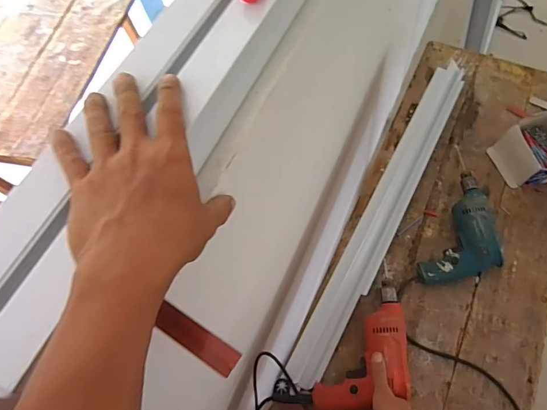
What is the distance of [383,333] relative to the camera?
66.9cm

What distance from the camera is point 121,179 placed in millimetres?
269

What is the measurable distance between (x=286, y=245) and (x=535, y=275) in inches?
20.07

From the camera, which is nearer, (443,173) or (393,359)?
(393,359)

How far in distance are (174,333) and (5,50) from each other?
129.7cm

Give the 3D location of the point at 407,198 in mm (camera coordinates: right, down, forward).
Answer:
(293, -14, 810)

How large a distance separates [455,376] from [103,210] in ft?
2.253

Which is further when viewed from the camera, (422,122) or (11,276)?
(422,122)

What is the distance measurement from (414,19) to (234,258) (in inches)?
52.39

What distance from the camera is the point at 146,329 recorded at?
238mm

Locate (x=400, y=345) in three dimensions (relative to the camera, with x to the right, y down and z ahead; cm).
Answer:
(22.5, 24.9, 65.8)

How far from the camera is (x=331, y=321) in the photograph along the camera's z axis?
2.400 ft

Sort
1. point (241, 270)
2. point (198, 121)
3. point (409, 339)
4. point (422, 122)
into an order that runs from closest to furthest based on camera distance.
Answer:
1. point (198, 121)
2. point (241, 270)
3. point (409, 339)
4. point (422, 122)

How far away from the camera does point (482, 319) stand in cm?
70.9

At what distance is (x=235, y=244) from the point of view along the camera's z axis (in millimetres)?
615

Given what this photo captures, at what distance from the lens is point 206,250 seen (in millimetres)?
593

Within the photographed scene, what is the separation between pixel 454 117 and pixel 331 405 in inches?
27.73

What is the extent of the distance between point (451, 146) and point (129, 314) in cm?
84.6

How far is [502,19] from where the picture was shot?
191.8cm

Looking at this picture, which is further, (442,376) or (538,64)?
(538,64)

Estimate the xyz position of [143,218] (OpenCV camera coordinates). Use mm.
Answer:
(-81, 8, 251)

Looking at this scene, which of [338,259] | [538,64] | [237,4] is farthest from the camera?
[538,64]

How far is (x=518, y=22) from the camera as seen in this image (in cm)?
188.7
